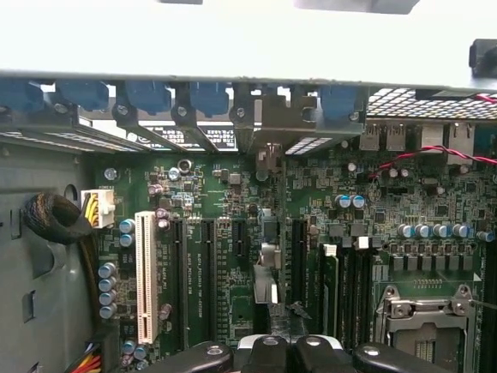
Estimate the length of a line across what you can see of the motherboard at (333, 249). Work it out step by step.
True span: about 27.3 cm
Endpoints: (99, 246), (486, 251)
Span in the image = sqrt((486 - 99)^2 + (251 - 246)^2) = 387 px
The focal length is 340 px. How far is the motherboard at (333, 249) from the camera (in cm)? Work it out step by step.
Depth = focal length * true span / span in the image = 340 * 27.3 / 387 = 24.0 cm
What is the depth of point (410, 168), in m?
0.234
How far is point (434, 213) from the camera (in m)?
0.240
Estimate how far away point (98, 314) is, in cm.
22.4
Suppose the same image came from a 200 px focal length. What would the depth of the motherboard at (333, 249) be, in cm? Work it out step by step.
Depth = focal length * true span / span in the image = 200 * 27.3 / 387 = 14.1 cm
